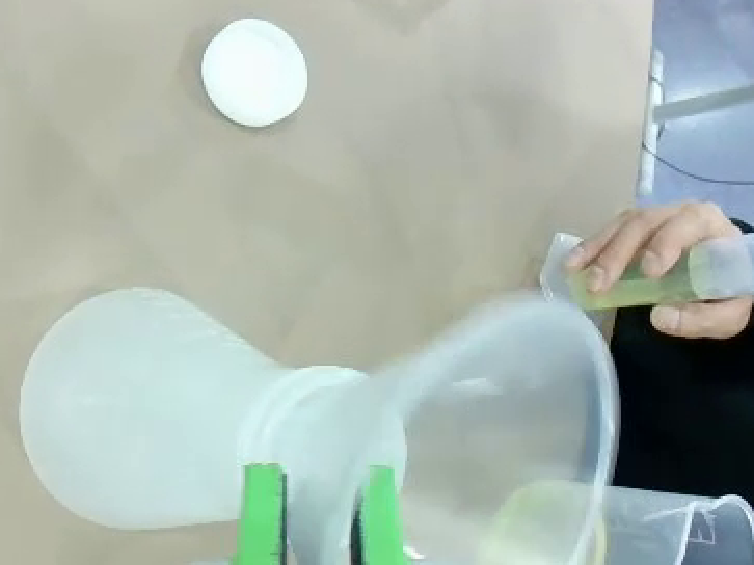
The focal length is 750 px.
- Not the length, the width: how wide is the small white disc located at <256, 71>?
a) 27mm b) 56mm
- b)
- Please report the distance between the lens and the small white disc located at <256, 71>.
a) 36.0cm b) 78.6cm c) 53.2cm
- a)
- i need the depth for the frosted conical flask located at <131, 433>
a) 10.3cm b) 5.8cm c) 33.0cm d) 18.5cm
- c)
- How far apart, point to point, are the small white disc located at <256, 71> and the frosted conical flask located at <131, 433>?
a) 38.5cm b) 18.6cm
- b)
